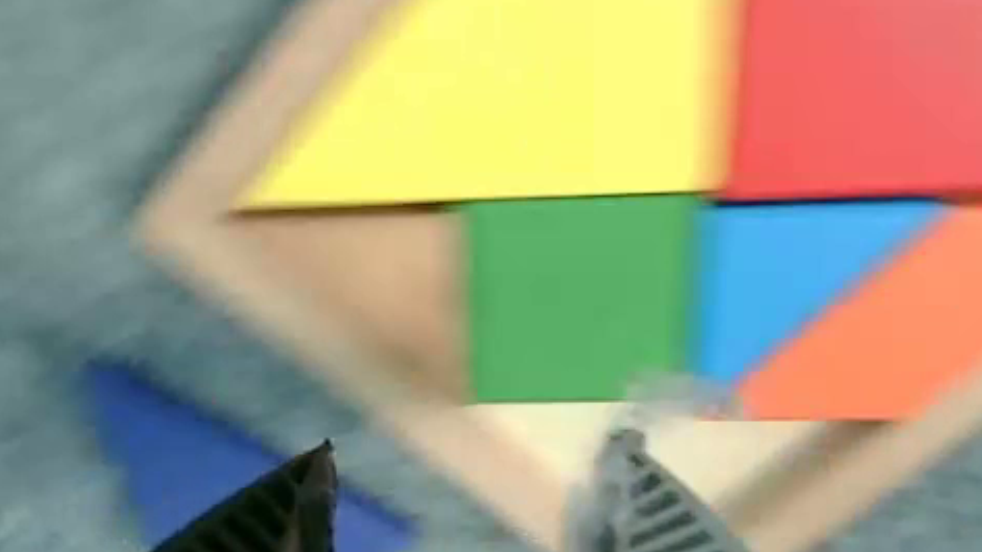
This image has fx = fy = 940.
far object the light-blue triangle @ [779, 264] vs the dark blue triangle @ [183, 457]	the dark blue triangle
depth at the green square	6 inches
